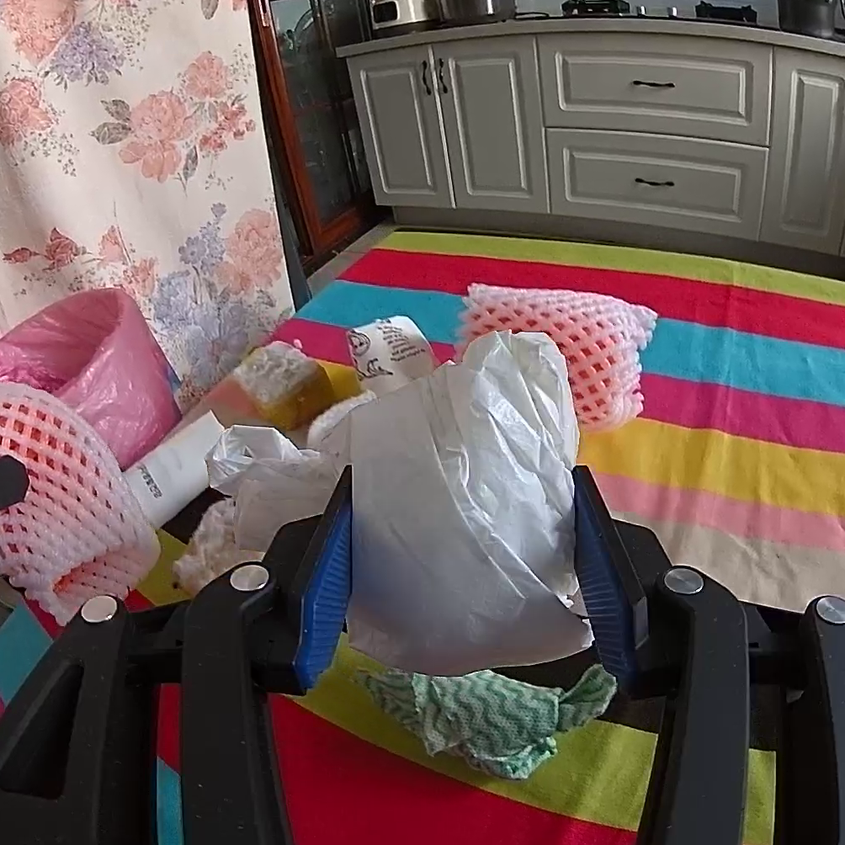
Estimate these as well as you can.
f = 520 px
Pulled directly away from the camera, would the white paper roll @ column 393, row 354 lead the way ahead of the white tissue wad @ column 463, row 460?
yes
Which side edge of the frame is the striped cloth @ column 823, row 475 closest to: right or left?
right
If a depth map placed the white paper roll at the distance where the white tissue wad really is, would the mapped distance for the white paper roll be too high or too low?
too low
